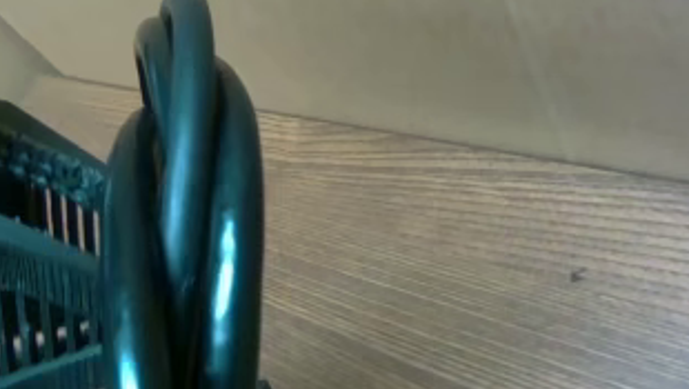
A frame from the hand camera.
Judging from the image, how far is the spot at pixel <354, 176> from the spot at pixel <367, 232> in inches?
2 inches
Please tell me the depth of the spot at pixel <354, 176> as seen from the camera. [inches]
23 inches
camera to the spot at pixel <570, 134> distance pls
[inches]
19 inches
